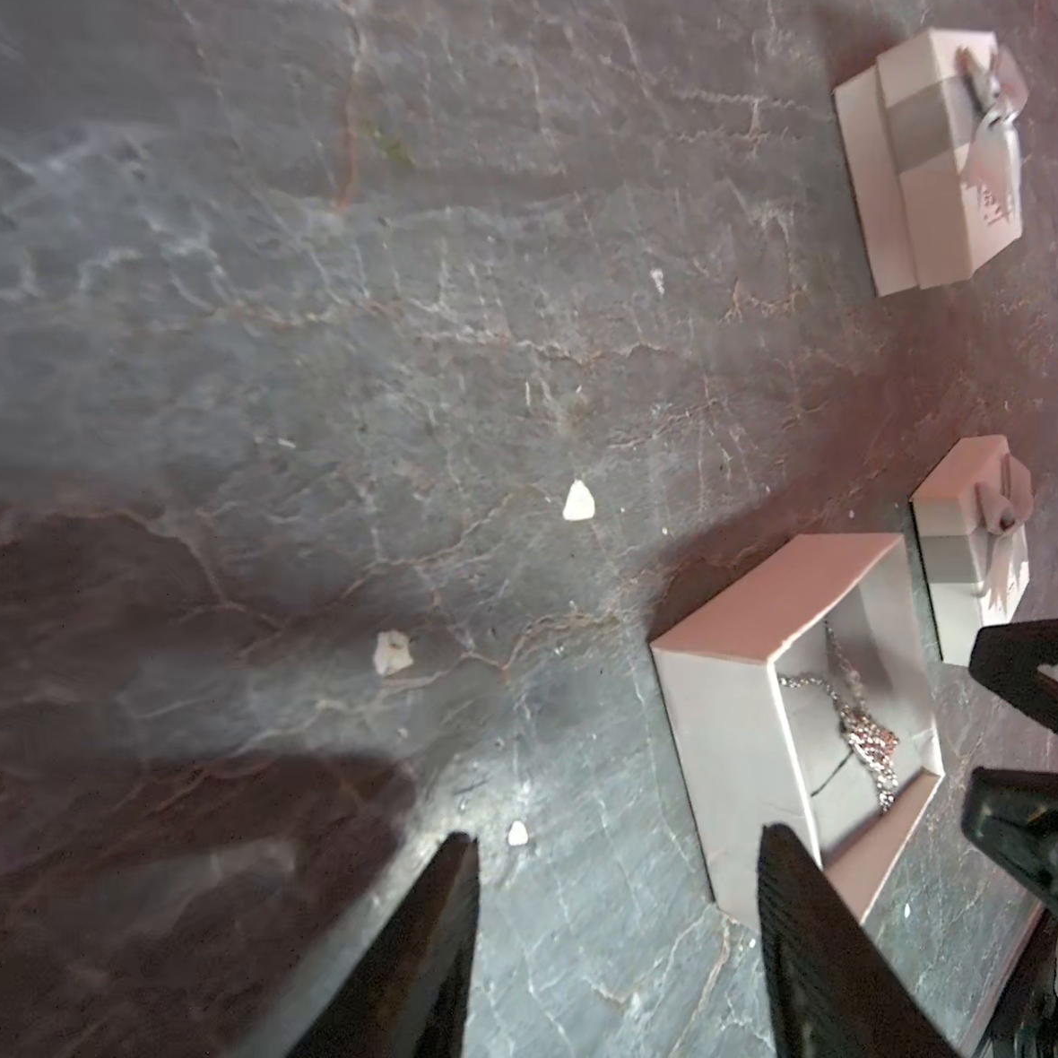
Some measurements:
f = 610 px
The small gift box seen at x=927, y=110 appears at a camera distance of 20.3 centimeters.
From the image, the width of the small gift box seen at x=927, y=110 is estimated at 6.3 centimeters.
